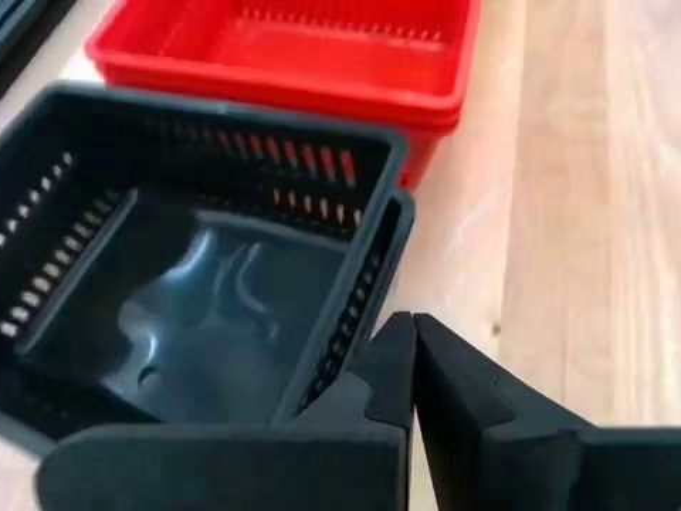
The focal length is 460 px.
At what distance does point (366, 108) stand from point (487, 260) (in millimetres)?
88

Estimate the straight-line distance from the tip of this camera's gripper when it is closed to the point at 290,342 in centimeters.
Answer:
8.8

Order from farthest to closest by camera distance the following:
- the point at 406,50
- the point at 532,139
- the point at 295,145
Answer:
the point at 406,50, the point at 532,139, the point at 295,145

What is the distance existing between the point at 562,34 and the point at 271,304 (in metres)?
0.24

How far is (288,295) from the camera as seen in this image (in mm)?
196

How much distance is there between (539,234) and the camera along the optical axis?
20.9 centimetres

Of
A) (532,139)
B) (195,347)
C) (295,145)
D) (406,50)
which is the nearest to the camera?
(295,145)

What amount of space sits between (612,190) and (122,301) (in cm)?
23.3

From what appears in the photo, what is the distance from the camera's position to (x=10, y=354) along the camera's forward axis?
19.1 centimetres

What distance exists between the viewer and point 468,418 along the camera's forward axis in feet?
0.20

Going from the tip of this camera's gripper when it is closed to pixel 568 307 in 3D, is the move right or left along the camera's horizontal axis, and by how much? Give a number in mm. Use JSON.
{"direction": "right", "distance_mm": 81}

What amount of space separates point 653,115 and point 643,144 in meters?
0.02

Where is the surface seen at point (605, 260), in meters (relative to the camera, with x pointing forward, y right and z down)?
(0.200, 0.120, 0.002)

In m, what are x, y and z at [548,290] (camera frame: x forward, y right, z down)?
(0.196, 0.091, 0.015)

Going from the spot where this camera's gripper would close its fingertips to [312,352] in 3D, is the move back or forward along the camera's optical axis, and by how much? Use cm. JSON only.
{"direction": "forward", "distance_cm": 1.8}

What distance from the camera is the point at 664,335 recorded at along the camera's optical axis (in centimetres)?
18.2

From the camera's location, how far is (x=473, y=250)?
0.21 meters

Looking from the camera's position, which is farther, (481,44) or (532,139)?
(481,44)

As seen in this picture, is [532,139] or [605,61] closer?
[532,139]

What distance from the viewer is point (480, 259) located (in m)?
0.21

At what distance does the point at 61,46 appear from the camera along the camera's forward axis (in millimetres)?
301

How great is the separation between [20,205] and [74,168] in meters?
0.03

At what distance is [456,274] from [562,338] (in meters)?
0.05

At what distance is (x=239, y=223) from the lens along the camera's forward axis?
213 millimetres

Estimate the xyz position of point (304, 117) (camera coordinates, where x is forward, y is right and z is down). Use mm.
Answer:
(159, -12, -47)

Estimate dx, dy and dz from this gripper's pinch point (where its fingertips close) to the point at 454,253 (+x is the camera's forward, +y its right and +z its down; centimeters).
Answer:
(10.0, 3.6, -2.1)

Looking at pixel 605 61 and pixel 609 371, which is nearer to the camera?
pixel 609 371
